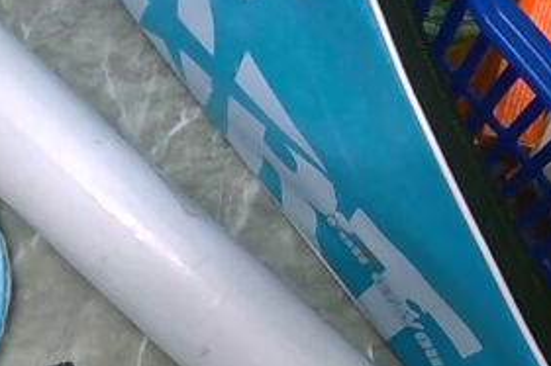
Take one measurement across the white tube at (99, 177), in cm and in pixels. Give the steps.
Physical size ~ 5.9 cm
Endpoints: (46, 235), (130, 145)
Apparent size = sqrt((130 - 46)**2 + (235 - 145)**2) = 123 px
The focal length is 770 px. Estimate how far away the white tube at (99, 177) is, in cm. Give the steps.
Depth = focal length * physical size / apparent size = 770 * 5.9 / 123 = 36.9 cm
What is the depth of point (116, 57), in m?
0.446
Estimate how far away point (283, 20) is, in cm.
32.1
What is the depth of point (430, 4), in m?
0.295
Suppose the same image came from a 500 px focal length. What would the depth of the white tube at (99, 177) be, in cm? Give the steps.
Depth = focal length * physical size / apparent size = 500 * 5.9 / 123 = 24.0 cm
